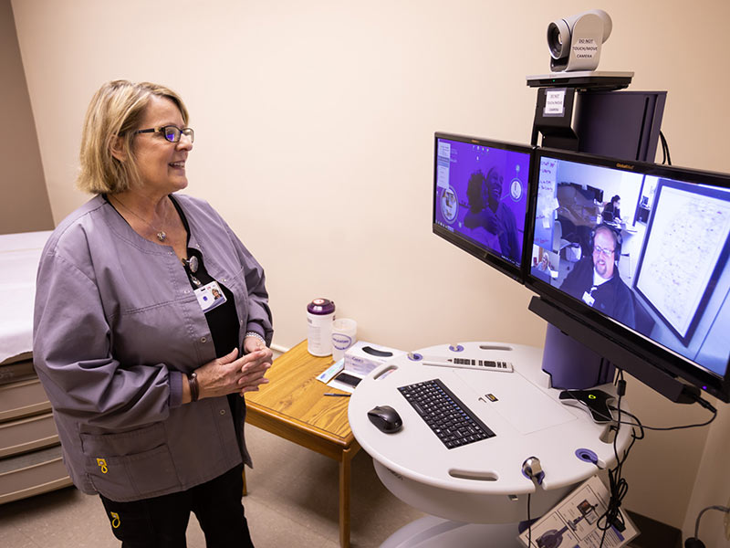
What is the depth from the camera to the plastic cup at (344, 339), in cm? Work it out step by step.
Edge pixels: (341, 318), (341, 359)
Real size parallel to the image plane ~ 19.4 cm
Apparent size = 359 - 318 = 41 px
Focal length ~ 490 px
Depth = focal length * real size / apparent size = 490 * 19.4 / 41 = 231.9 cm
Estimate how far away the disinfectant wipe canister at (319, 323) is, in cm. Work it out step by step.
Edge pixels: (320, 297), (320, 357)
Real size parallel to the image plane ~ 28.6 cm
Apparent size = 357 - 297 = 60 px
Depth = focal length * real size / apparent size = 490 * 28.6 / 60 = 233.6 cm
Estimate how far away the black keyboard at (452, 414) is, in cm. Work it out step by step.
Edge pixels: (398, 388), (495, 436)
Real size parallel to the image plane ~ 30.1 cm
Apparent size = sqrt((495 - 398)**2 + (436 - 388)**2) = 108 px
Depth = focal length * real size / apparent size = 490 * 30.1 / 108 = 136.6 cm
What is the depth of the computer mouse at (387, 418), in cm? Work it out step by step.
Edge pixels: (369, 420), (402, 420)
Real size parallel to the image plane ~ 8.9 cm
Apparent size = 402 - 369 = 33 px
Depth = focal length * real size / apparent size = 490 * 8.9 / 33 = 132.2 cm
